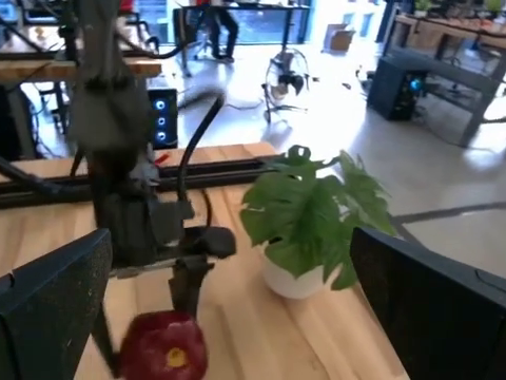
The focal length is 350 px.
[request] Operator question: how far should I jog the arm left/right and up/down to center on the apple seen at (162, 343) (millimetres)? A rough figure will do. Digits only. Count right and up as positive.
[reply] -44, -137
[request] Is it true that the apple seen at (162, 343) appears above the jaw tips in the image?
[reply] no
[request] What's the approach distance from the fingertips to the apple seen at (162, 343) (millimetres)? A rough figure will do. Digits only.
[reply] 96
